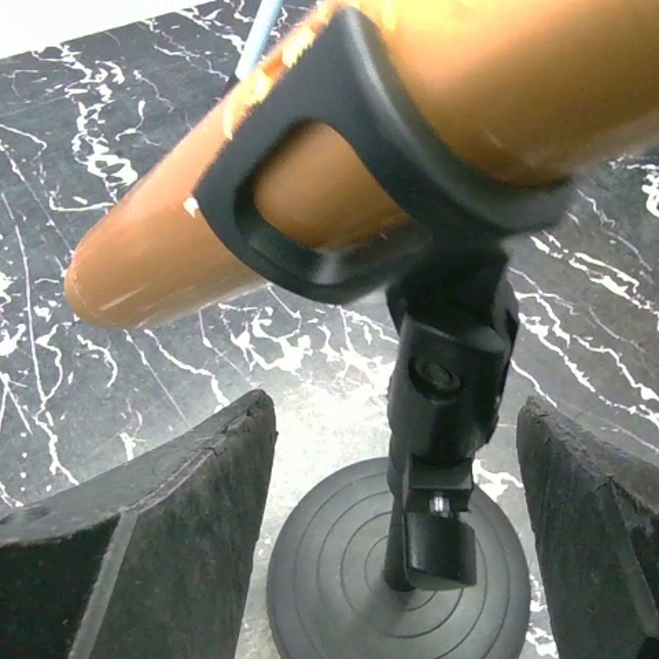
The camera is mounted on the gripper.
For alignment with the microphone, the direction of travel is right.
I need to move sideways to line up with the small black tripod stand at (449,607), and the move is 22 mm right.
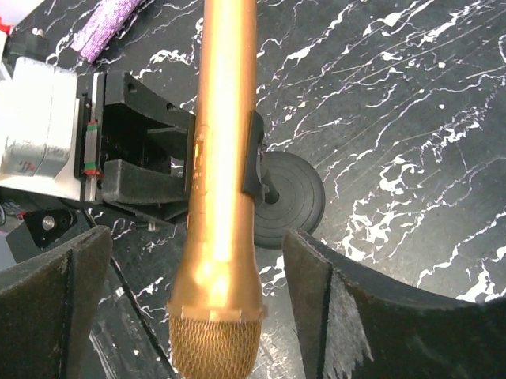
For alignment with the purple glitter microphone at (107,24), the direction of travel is left.
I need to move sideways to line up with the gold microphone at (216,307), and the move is 9 mm right.
